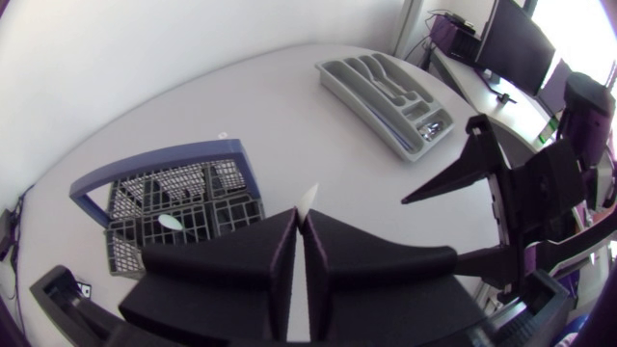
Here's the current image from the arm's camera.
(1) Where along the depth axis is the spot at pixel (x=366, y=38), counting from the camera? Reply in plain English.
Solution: Looking through the camera, the spot at pixel (x=366, y=38) is about 38.7 inches away.
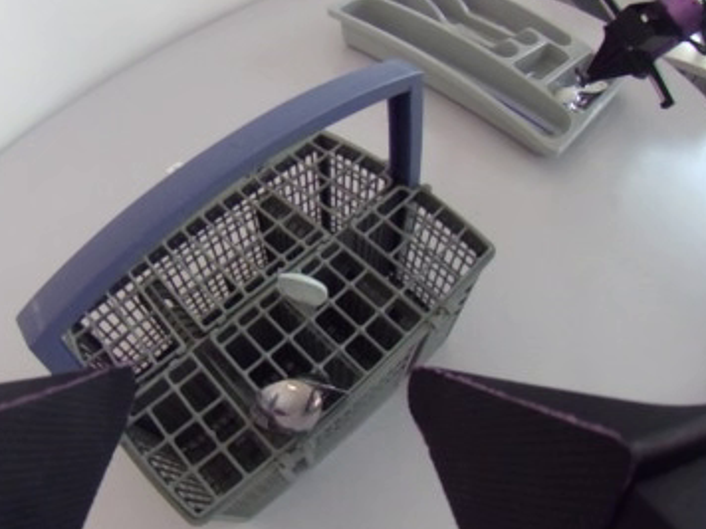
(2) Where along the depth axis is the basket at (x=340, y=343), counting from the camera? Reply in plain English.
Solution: Looking through the camera, the basket at (x=340, y=343) is about 9.1 inches away.
